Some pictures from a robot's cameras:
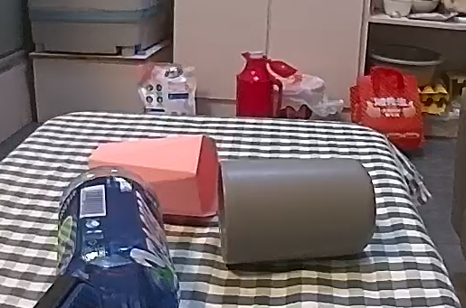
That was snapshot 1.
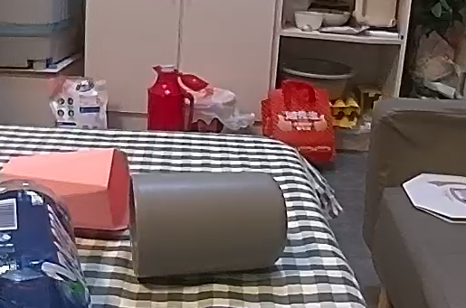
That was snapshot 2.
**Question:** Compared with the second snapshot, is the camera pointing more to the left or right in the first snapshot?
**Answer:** Left

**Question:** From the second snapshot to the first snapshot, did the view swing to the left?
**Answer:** Yes

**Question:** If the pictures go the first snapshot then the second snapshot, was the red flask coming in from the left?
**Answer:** No

